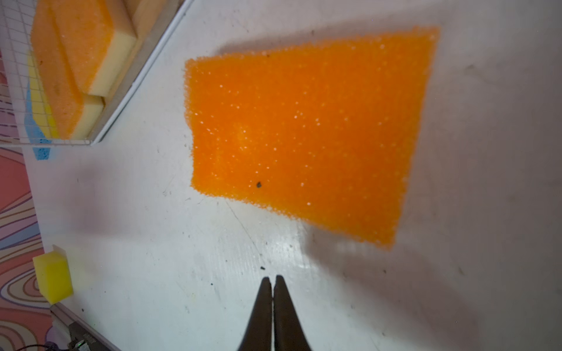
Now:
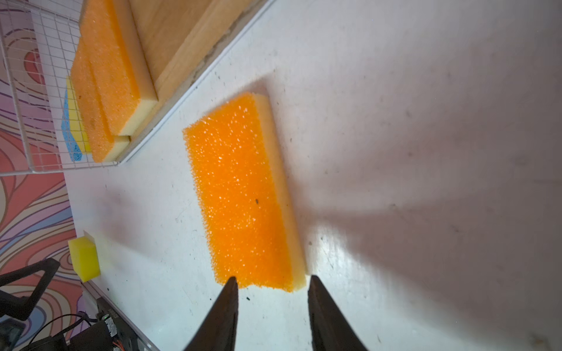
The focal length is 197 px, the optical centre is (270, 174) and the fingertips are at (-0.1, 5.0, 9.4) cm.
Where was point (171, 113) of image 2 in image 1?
[155, 56]
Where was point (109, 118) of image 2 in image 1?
[75, 71]
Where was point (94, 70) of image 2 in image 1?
[56, 17]
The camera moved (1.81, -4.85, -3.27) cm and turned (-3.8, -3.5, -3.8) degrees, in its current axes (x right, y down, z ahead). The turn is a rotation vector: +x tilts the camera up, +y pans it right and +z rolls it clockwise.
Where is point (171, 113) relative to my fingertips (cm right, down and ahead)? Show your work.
In image 1: (155, 56)
Lens distortion: small
Corrected for the turn = (155, 56) rotated by (3.8, 3.5, 3.8) degrees = (174, 35)
Parallax in y = 35 - 113 = -78 px
Pixels from centre = 35 - 174 = -139 px
Depth = (focal length * move down - pixels from centre * move ahead) / parallax = (197 * (-4.85) - (-139) * (-3.27)) / (-78) = (-955.45 - 454.53) / (-78) = -1409.98 / (-78) = 18.1 cm
Right of the camera: about -9.1 cm
Down from the camera: about -5.3 cm
Offset = (right, down, depth) - fingertips = (-9.1, -5.3, 18.1) - (-0.1, 5.0, 9.4) = (-9.0, -10.3, 8.7) cm
Would the fingertips close on that exact spot? no
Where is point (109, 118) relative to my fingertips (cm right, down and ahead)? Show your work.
In image 1: (75, 71)
Lens distortion: small
Corrected for the turn = (75, 71) rotated by (3.8, 3.5, 3.8) degrees = (98, 48)
Parallax in y = 48 - 118 = -70 px
Pixels from centre = 48 - 174 = -126 px
Depth = (focal length * move down - pixels from centre * move ahead) / parallax = (197 * (-4.85) - (-126) * (-3.27)) / (-70) = (-955.45 - 412.02) / (-70) = -1367.47 / (-70) = 19.5 cm
Right of the camera: about -15.9 cm
Down from the camera: about -5.3 cm
Offset = (right, down, depth) - fingertips = (-15.9, -5.3, 19.5) - (-0.1, 5.0, 9.4) = (-15.8, -10.3, 10.1) cm
Would the fingertips close on that exact spot? no
